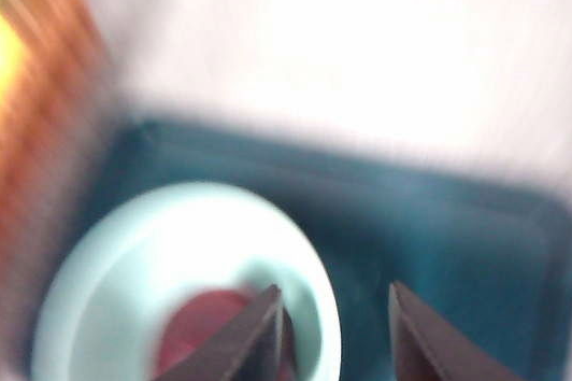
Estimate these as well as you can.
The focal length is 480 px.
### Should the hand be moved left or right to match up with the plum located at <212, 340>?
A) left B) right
A)

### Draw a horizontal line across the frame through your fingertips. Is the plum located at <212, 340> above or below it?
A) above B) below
B)

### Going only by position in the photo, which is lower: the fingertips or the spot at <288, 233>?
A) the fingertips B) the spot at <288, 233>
A)

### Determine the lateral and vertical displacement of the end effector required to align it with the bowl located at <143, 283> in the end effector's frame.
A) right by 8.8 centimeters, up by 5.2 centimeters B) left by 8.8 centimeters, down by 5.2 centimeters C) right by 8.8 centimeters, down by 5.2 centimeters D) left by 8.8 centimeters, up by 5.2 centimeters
B)

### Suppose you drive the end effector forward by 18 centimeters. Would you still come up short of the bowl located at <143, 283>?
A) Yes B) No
B)

